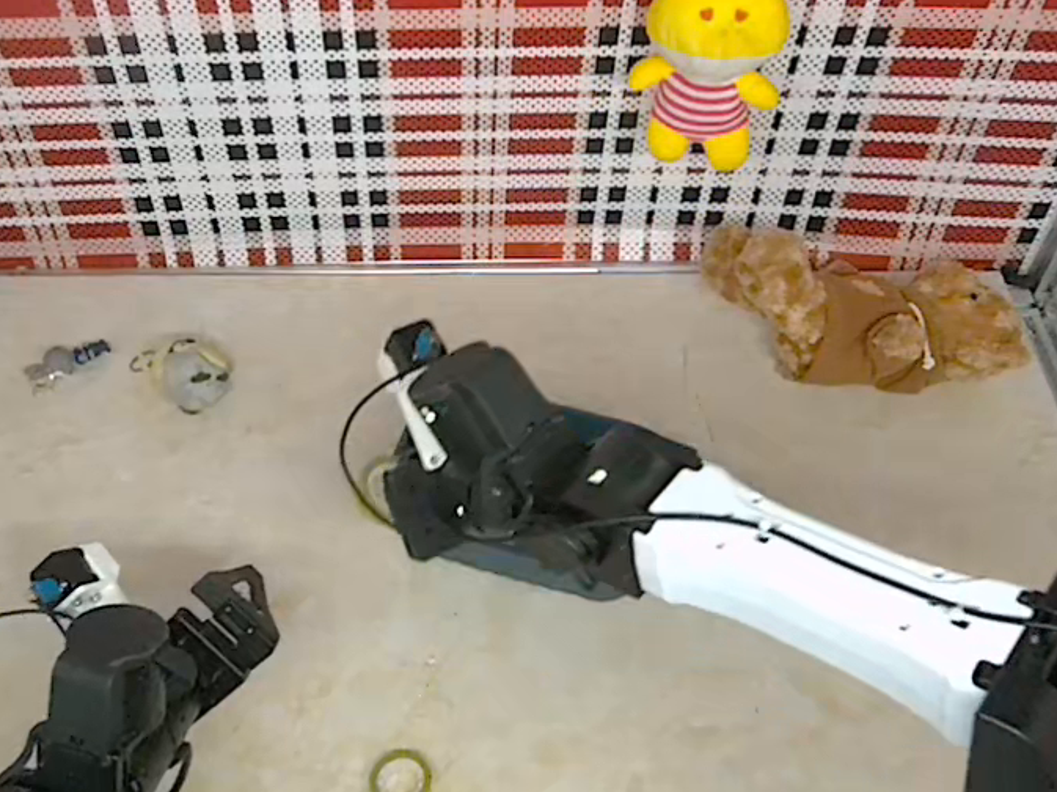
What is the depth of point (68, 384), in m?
1.146
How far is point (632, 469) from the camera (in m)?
0.614
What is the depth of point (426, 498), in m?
0.763
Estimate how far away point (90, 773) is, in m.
0.638
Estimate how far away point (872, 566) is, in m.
0.531
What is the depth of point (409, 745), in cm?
91.8
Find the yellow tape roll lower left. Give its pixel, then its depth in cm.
(399, 784), 89.0 cm
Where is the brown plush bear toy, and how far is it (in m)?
(823, 326), 1.079 m
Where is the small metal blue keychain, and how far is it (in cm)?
(58, 363), 114.5 cm
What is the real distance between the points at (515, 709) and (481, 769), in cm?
5.8
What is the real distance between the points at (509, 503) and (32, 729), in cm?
29.7
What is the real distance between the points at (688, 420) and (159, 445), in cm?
51.3
